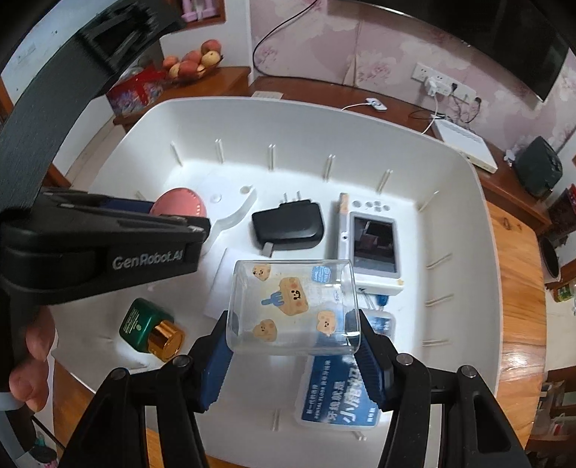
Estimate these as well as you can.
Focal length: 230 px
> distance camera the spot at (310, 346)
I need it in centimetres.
Estimated at 8.8 centimetres.
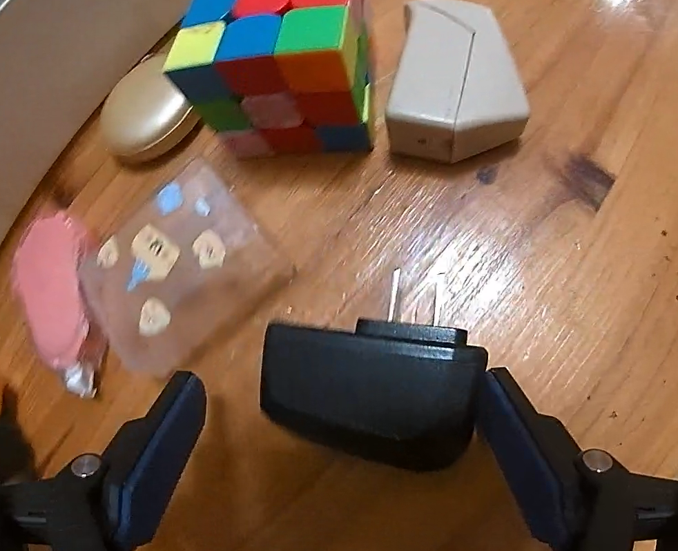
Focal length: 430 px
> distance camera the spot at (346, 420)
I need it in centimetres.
Estimated at 10.3 centimetres.
